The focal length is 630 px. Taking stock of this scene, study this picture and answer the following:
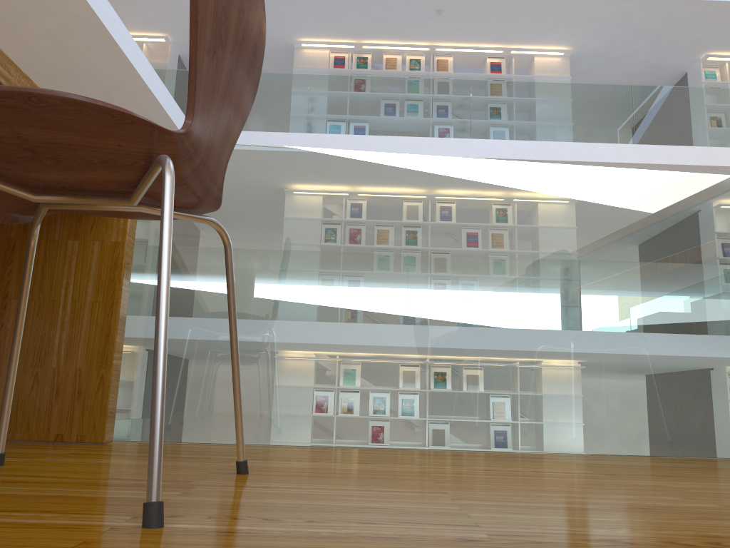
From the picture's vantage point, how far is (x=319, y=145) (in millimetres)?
6858

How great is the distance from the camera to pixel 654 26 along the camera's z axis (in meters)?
7.77

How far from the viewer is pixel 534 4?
743 cm

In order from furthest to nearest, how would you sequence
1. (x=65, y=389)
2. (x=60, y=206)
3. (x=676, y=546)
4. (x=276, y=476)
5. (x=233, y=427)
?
(x=233, y=427)
(x=65, y=389)
(x=276, y=476)
(x=60, y=206)
(x=676, y=546)

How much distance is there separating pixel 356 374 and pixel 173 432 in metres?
0.46

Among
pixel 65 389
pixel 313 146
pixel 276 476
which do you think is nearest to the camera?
pixel 276 476

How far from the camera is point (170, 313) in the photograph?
1.56 meters

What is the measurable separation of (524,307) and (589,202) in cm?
35

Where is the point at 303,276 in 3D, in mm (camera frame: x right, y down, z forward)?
(-157, 6, 1607)

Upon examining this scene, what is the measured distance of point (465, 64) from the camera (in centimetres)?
869

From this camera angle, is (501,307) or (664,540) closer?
(664,540)

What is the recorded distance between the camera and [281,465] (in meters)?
1.07

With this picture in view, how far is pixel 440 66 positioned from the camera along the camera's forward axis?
27.4ft

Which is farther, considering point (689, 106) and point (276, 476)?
point (689, 106)

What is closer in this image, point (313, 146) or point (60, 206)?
point (60, 206)

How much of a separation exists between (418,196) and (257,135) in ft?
18.1

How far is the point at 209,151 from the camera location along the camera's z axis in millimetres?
804

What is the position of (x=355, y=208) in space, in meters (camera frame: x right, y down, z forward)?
(-0.03, -0.17, 1.66)

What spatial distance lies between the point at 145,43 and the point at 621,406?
8.41m

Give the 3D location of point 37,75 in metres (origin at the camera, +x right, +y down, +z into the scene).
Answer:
(-2.90, -1.75, 5.60)

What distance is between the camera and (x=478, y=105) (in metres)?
7.08

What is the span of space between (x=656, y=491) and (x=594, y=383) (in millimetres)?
763

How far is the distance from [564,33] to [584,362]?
741cm
